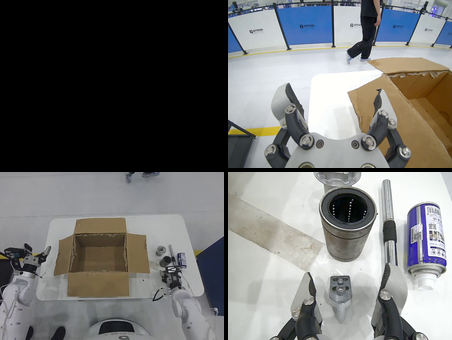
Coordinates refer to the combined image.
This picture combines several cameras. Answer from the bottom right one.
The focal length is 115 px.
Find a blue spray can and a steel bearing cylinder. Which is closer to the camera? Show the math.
Blue spray can: pixel (426, 240), depth ≈ 12.8 cm
Steel bearing cylinder: pixel (347, 224), depth ≈ 9.8 cm
Comparison: 9.8 < 12.8
Closer to the camera: steel bearing cylinder
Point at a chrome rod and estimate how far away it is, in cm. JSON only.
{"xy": [389, 221], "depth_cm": 16.2}
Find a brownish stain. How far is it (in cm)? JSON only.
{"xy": [273, 234], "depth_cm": 15.9}
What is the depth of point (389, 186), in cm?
18.5
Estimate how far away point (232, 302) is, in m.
0.130
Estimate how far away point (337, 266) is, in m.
0.155
